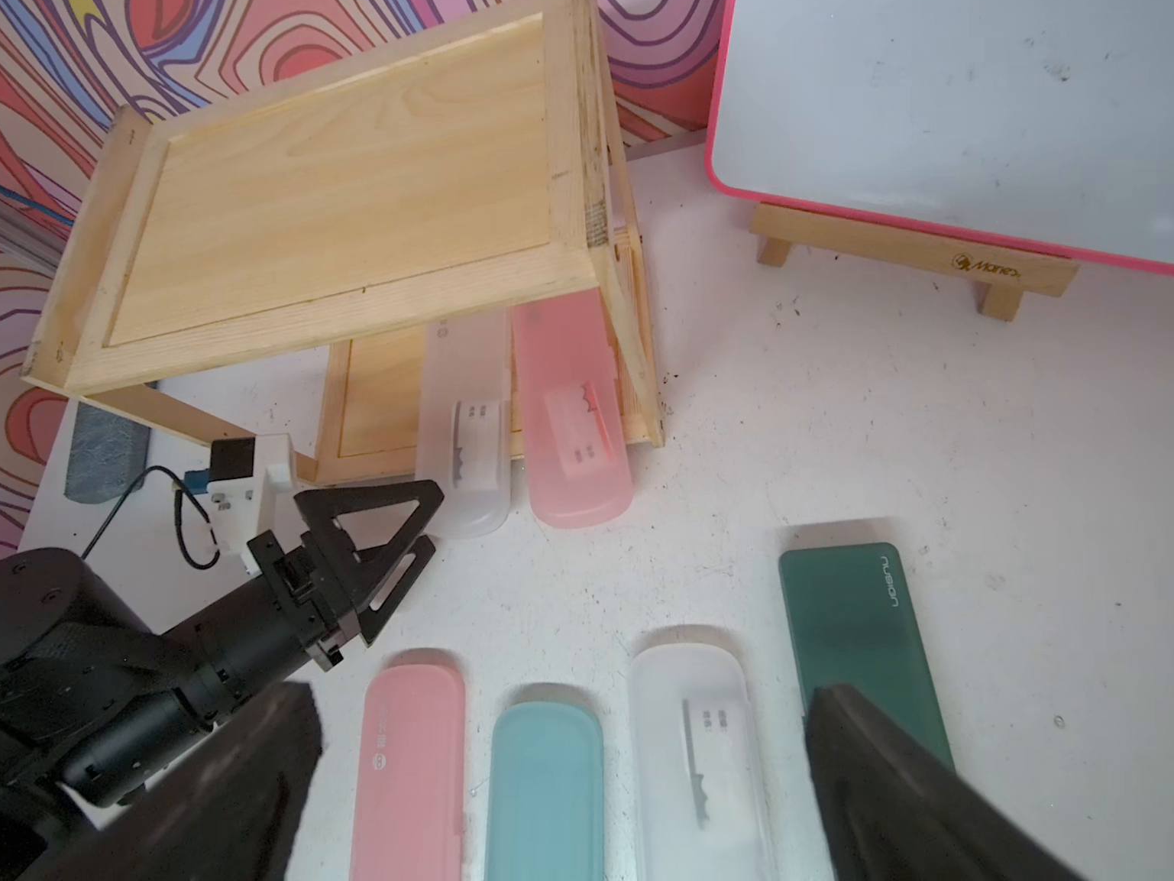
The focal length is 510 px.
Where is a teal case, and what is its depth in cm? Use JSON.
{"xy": [545, 806], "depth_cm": 33.2}
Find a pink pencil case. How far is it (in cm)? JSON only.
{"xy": [413, 733], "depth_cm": 35.9}
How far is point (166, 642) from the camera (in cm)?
25.5
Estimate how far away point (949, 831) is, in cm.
6.2
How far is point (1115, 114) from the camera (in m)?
0.28
